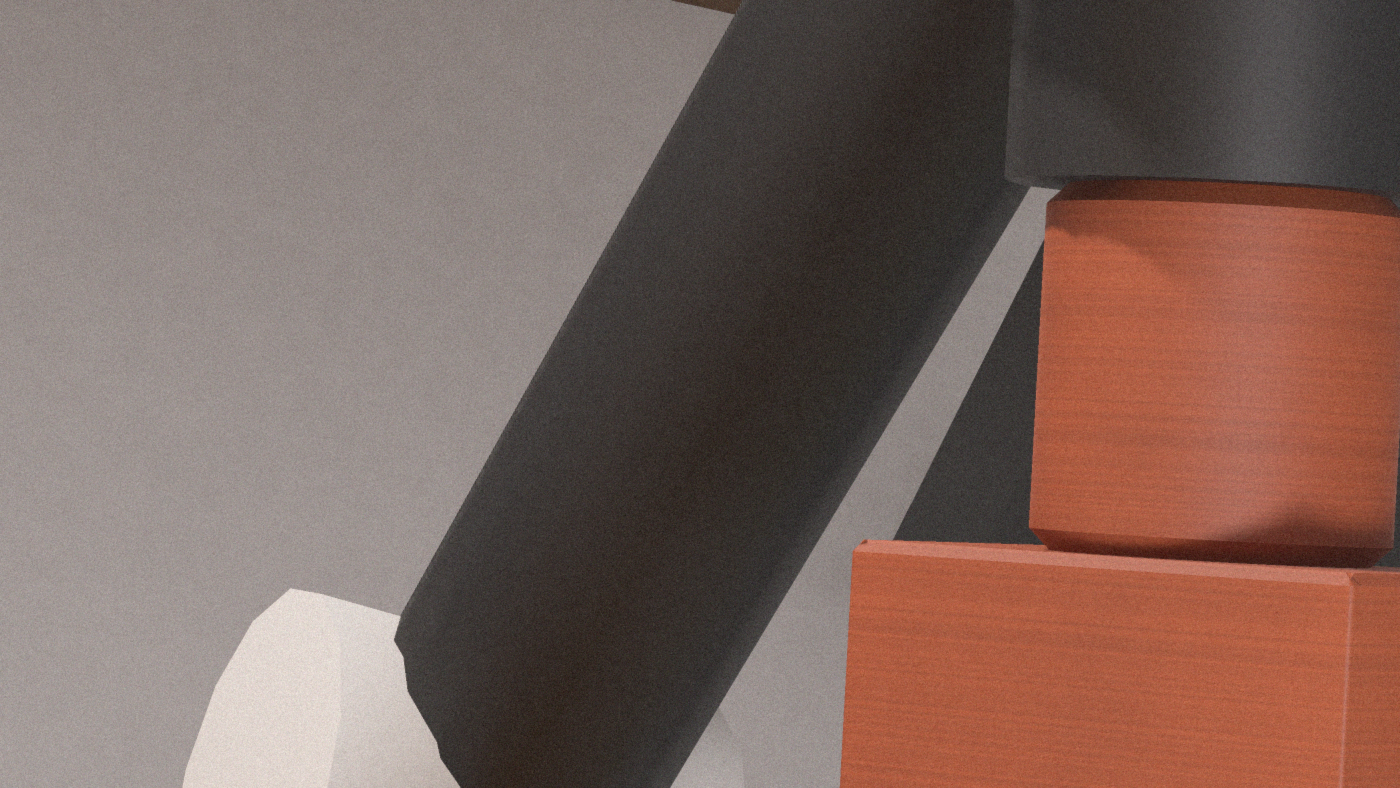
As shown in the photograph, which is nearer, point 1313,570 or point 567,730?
point 1313,570

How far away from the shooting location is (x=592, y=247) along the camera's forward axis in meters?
3.99

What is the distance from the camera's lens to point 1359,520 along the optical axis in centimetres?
72.1

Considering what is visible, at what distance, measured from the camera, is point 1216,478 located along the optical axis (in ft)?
2.34

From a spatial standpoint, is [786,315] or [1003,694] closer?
[1003,694]

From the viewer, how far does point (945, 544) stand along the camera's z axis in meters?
0.74

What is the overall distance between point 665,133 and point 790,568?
3337 millimetres

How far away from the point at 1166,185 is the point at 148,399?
8.738ft

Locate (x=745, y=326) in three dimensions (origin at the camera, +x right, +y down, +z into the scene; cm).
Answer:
(0.8, -1.2, 95.4)

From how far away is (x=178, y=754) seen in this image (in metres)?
2.91

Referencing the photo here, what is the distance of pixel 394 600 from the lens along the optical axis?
323.2cm

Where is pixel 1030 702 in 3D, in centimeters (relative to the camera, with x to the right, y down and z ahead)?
(4.6, 4.3, 72.0)

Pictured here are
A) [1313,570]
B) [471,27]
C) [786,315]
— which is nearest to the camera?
[1313,570]

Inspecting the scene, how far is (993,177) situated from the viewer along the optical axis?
3.097 feet

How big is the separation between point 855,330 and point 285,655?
0.15 m

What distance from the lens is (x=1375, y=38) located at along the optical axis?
2.337 ft

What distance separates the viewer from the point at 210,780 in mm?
1054

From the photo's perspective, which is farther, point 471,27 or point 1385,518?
point 471,27

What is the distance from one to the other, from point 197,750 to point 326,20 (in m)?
3.17

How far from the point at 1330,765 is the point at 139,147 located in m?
3.11

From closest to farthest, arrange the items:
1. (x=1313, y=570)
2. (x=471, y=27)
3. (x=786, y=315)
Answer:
(x=1313, y=570) < (x=786, y=315) < (x=471, y=27)

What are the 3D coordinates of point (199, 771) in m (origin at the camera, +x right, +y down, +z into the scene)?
(-0.102, 0.077, 1.062)
